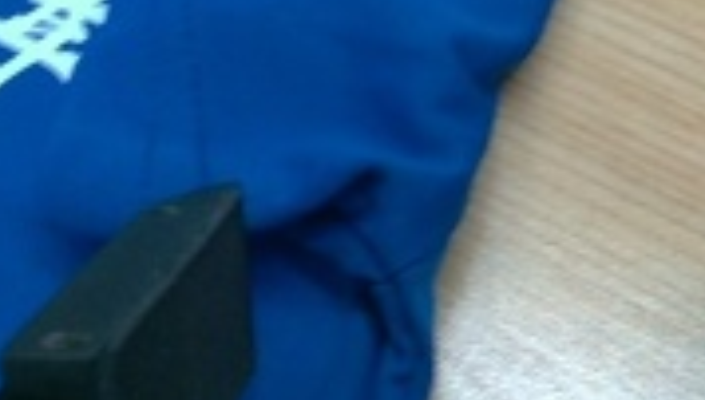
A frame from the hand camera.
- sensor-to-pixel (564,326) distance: 4.5 inches
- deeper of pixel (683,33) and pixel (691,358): pixel (683,33)
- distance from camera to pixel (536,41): 5.3 inches
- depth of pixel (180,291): 3.0 inches
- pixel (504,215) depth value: 4.8 inches
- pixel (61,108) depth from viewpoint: 5.2 inches
